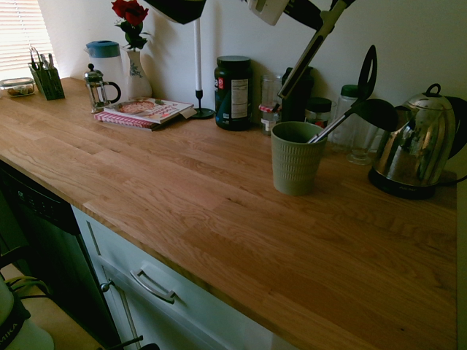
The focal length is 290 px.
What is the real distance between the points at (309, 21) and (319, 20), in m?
0.018
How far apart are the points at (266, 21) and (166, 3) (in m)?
0.267
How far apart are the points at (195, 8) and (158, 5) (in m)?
0.060
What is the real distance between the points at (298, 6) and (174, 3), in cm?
23.3
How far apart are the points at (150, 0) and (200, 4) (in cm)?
8.2
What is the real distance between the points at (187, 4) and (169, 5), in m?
0.029
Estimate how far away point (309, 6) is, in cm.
53.9
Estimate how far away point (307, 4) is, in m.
0.537
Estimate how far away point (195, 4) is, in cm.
47.6
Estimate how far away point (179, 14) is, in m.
0.476
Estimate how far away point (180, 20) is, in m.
0.490
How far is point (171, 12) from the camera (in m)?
0.471
